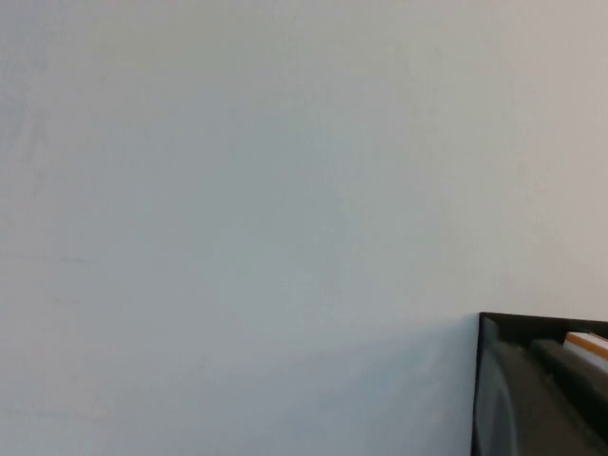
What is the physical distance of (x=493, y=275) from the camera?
576mm

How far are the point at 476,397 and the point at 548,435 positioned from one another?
1.769ft

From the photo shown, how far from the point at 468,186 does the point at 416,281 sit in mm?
108

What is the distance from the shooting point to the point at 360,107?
557 millimetres

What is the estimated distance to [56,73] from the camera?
550 mm

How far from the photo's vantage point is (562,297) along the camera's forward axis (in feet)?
1.879

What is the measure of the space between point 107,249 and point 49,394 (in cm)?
15.9

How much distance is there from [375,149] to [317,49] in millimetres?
109

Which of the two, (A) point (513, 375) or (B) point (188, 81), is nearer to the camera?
(A) point (513, 375)

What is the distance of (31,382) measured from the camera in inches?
22.91

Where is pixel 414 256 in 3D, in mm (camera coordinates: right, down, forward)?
(114, 16, 579)

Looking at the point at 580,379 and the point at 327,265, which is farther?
the point at 327,265

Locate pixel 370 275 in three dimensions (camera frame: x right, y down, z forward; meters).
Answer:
(0.070, 0.035, 0.580)

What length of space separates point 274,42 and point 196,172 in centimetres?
14.4

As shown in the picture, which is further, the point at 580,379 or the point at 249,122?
the point at 249,122

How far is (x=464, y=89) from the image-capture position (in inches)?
21.69

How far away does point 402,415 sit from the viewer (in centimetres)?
58.3

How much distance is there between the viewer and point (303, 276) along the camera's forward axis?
580 mm

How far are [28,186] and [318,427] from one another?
0.373 meters

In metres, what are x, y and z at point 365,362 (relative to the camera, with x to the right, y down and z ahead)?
(0.065, 0.123, 0.581)

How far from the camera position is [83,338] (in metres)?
0.583
